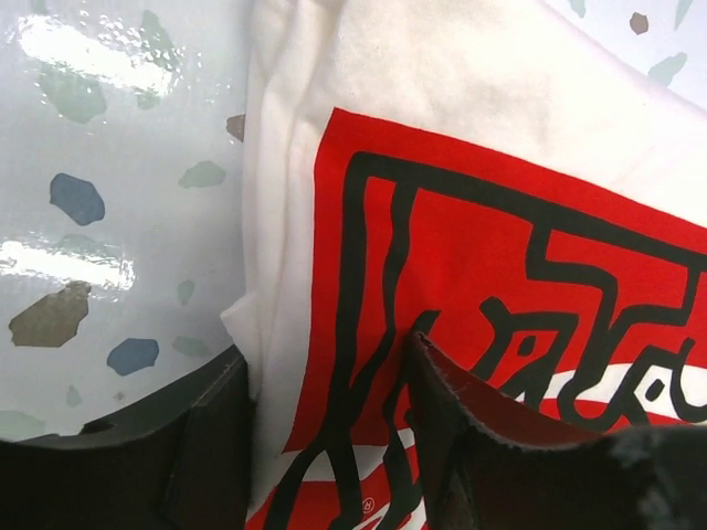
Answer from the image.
- closer: the point at (431, 177) or the point at (649, 385): the point at (431, 177)
- distance camera to the point at (415, 69): 4.9 inches
- viewer distance to the point at (19, 186): 4.7 inches
- lens-to-point at (308, 203) distance: 4.8 inches
